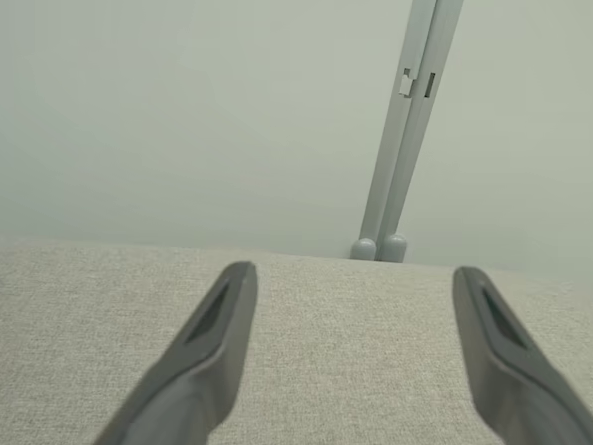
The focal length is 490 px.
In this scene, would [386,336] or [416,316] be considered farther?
[416,316]

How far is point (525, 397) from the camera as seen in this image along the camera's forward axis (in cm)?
6.7

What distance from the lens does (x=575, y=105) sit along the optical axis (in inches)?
27.75

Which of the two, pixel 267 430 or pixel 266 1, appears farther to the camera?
pixel 266 1

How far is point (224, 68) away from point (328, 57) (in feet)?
0.43

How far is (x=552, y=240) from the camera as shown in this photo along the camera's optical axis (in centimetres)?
81.5

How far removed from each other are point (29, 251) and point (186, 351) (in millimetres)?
348

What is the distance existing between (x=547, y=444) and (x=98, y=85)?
0.65m

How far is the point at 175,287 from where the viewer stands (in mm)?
356

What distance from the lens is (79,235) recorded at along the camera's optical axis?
2.301 feet

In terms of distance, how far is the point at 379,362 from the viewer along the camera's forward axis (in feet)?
1.00

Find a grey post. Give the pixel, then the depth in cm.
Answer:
(407, 78), 65.9 cm

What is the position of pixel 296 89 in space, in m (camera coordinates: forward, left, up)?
(0.643, -0.002, 0.172)

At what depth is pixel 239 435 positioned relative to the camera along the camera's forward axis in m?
0.24

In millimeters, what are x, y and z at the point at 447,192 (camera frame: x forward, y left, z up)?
(749, -237, 47)

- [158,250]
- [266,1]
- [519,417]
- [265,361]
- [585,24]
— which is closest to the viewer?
[519,417]

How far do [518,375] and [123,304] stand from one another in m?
0.30

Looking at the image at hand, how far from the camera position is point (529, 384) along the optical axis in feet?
0.22
